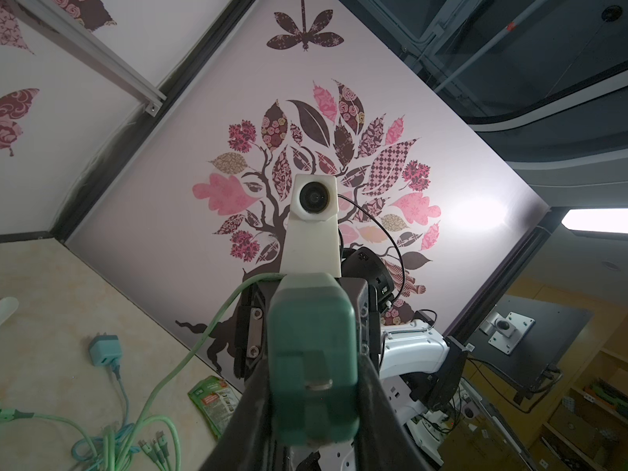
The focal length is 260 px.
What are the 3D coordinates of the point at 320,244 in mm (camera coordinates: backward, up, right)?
(-203, -6, 5)

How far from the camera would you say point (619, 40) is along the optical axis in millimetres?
1740

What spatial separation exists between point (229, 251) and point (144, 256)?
23.7 centimetres

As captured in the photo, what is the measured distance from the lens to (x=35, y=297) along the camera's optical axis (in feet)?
1.624

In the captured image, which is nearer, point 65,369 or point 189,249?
point 65,369

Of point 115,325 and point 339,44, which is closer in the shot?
point 115,325

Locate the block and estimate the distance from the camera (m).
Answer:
(312, 350), 0.078 m

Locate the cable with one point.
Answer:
(190,358)

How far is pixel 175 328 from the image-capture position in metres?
0.753

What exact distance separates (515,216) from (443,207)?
0.711 ft

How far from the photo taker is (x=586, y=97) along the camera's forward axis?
156.4cm

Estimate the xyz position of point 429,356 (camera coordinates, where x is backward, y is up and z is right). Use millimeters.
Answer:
(-393, -165, 169)

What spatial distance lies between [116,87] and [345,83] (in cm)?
56.8

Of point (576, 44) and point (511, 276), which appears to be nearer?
point (511, 276)

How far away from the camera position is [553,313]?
0.676 metres

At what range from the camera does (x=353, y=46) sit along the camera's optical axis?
0.723 metres

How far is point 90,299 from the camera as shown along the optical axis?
58.0 centimetres

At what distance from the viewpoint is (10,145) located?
48.7 centimetres

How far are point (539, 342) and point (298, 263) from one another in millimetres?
754
